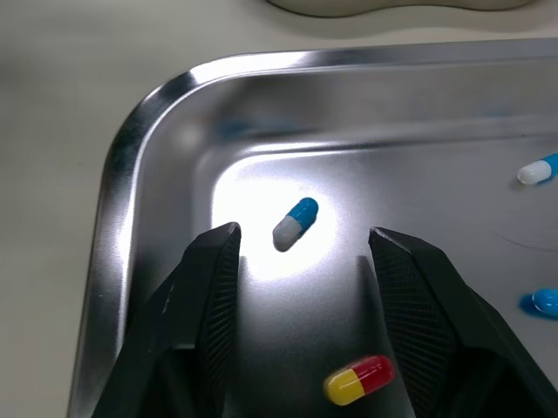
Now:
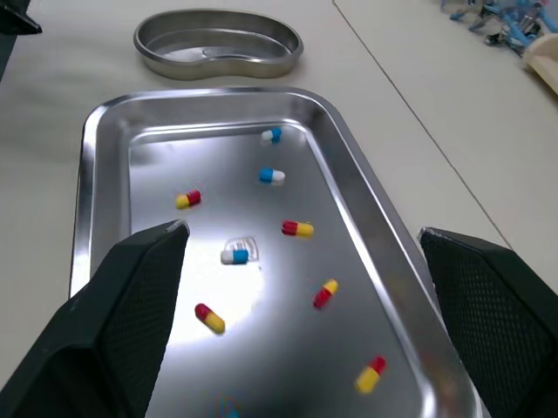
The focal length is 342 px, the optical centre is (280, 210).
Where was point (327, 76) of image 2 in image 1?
out of view
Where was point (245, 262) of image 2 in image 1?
out of view
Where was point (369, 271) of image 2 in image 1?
out of view
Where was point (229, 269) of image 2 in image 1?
out of view
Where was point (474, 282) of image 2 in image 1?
on the gripper
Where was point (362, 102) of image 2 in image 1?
out of view
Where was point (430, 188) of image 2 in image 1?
out of view
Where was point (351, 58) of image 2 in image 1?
out of view
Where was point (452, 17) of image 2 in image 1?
out of view
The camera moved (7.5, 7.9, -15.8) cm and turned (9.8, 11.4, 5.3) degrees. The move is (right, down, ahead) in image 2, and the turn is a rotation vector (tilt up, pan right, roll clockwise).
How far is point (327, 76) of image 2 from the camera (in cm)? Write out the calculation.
Same point in image 1: out of view, so can't triangulate
Depth ≈ 38.6 cm
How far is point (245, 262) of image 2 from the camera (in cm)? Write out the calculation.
Same point in image 1: out of view, so can't triangulate
Depth ≈ 22.9 cm
